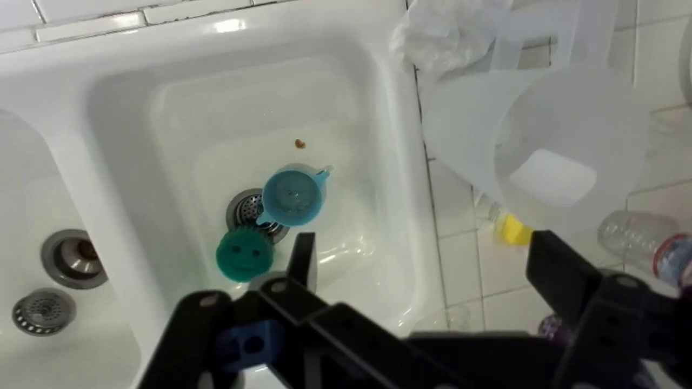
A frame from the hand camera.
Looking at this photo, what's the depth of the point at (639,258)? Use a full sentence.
In this image, the depth of the point at (639,258) is roughly 22.9 inches.
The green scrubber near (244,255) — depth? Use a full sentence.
The distance between the lens and the green scrubber near (244,255) is 26.7 inches.
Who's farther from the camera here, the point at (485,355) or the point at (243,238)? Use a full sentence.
Between the point at (243,238) and the point at (485,355), the one that lies farther from the camera is the point at (243,238).
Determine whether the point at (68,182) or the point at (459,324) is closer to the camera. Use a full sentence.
Weighing the point at (68,182) against the point at (459,324) for camera distance, the nearer is the point at (68,182).
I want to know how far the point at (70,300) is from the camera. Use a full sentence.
The depth of the point at (70,300) is 27.5 inches.
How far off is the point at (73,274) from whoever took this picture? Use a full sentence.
Seen from the camera, the point at (73,274) lies at a depth of 27.2 inches.
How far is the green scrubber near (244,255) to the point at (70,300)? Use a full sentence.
The actual distance between the green scrubber near (244,255) and the point at (70,300) is close to 12.7 inches.
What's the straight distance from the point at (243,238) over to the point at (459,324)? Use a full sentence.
The real-world distance between the point at (243,238) and the point at (459,324) is approximately 14.7 inches.
